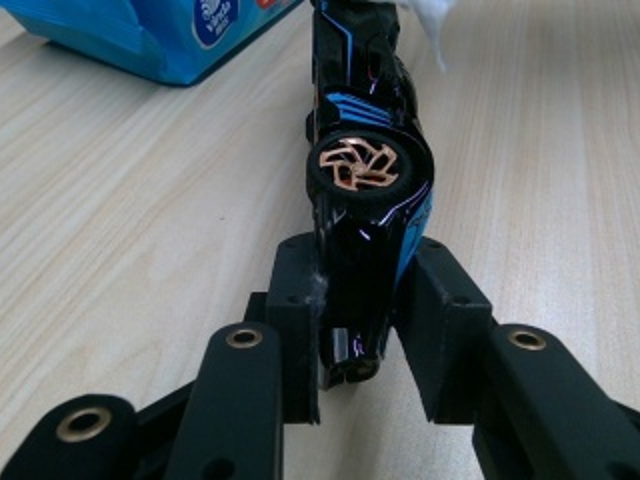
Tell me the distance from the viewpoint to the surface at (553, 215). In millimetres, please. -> 167 millimetres
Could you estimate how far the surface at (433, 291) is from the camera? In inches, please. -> 3.0 inches
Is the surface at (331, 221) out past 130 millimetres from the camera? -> no
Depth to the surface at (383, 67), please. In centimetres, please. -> 9.2 centimetres
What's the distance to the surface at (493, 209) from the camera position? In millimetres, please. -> 170 millimetres
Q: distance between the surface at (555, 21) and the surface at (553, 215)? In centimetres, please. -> 16.7 centimetres
